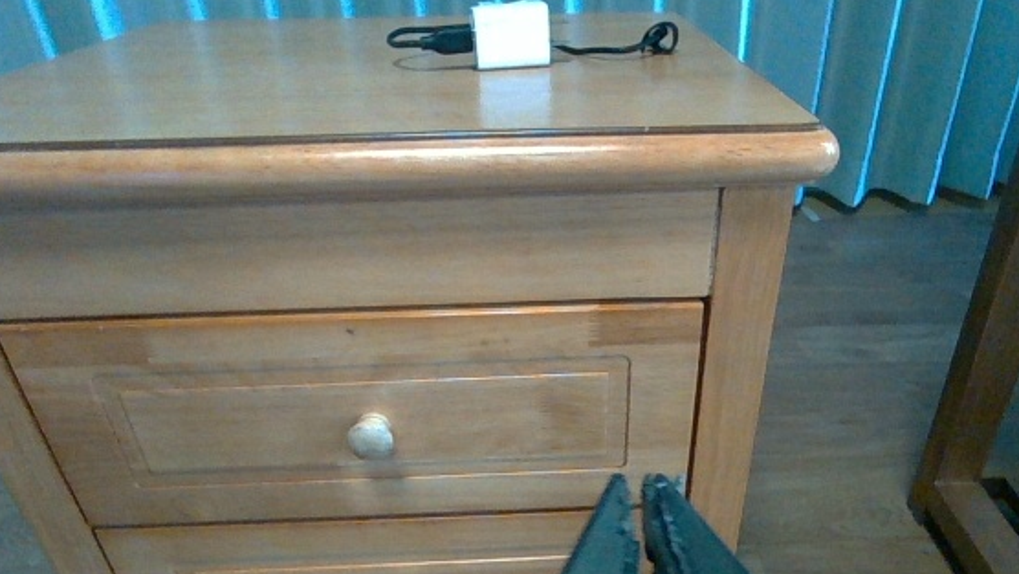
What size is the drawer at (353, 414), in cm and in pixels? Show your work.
True span ≈ 36.8 cm
Edge pixels: (40, 425), (694, 403)
Apparent span = √((694 − 40)² + (425 − 403)²) = 654 px
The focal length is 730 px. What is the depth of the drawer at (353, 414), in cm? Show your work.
Depth = focal length × true span ÷ apparent span = 730 × 36.8 ÷ 654 = 41.1 cm
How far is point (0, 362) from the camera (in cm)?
38.0
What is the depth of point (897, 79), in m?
1.610
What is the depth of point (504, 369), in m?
0.402
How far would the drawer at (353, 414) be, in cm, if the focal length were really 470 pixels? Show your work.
Depth = focal length × true span ÷ apparent span = 470 × 36.8 ÷ 654 = 26.4 cm
